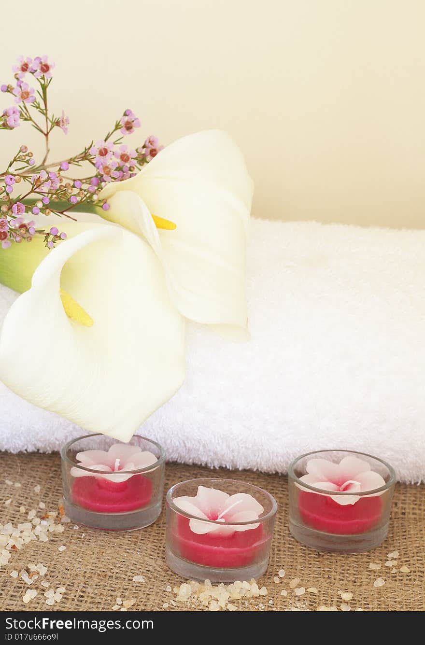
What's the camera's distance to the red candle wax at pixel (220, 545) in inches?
19.6 inches.
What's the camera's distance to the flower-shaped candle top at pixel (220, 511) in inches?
20.6 inches.
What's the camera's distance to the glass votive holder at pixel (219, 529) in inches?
19.6 inches.
